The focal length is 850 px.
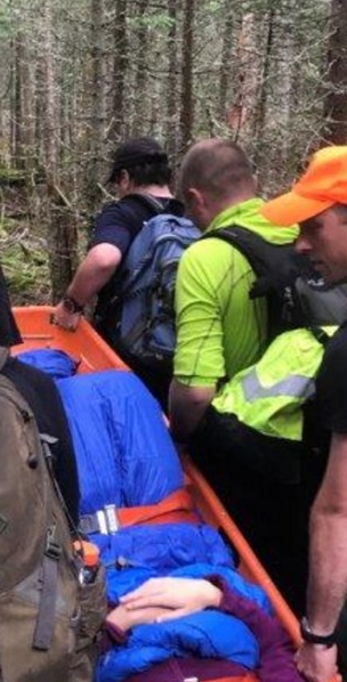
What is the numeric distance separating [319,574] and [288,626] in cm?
33

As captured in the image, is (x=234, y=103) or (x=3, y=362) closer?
(x=3, y=362)

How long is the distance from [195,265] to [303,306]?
1.62ft

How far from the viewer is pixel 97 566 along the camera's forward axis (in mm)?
2288

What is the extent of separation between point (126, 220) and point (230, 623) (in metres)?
2.81

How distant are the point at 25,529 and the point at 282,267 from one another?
2.02m

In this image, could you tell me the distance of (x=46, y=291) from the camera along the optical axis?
374 inches

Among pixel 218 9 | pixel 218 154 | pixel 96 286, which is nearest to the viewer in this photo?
pixel 218 154

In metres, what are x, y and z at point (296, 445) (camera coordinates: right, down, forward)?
(0.47, 0.40, 3.30)

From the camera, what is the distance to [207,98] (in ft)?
55.7

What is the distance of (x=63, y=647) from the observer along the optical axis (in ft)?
6.49

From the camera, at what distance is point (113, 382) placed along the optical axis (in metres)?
3.98

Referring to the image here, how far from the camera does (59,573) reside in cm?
204

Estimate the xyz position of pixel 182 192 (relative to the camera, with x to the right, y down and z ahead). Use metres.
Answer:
(0.04, -0.72, 4.09)

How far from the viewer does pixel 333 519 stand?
8.64 ft

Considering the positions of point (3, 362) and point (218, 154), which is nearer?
point (3, 362)

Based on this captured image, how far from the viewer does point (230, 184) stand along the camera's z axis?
3.87 m

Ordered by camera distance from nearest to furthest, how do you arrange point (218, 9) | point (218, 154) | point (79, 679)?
point (79, 679) < point (218, 154) < point (218, 9)

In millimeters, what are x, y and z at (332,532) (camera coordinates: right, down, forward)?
(485, 582, 2648)

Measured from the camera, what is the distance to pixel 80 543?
238cm

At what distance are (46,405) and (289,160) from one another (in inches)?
474

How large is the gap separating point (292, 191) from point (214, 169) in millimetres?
1026

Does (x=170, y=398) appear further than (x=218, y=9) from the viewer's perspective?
No
